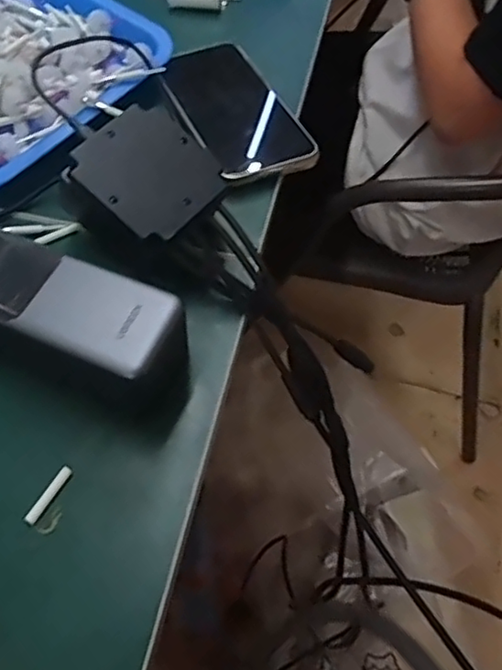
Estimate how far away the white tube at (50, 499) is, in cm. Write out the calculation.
Edges: (70, 468), (27, 525)
Physical span across the line of sight ≈ 3.6 cm
Span in pixels = √((70 − 27)² + (525 − 468)²) = 71 px
Focal length ≈ 610 px
Depth = focal length × physical span ÷ span in pixels = 610 × 3.6 ÷ 71 = 30.9 cm
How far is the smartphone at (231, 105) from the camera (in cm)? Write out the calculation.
Edges: (195, 50), (277, 175)
Physical span across the line of sight ≈ 11.4 cm
Span in pixels = √((277 − 195)² + (175 − 50)²) = 149 px
Depth = focal length × physical span ÷ span in pixels = 610 × 11.4 ÷ 149 = 46.7 cm
